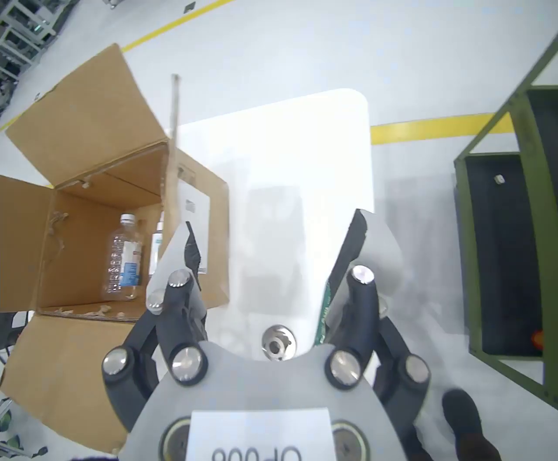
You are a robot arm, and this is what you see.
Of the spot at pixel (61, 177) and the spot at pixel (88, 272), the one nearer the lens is the spot at pixel (61, 177).
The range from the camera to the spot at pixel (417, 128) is 880 millimeters.
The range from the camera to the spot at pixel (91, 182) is 364 millimeters.
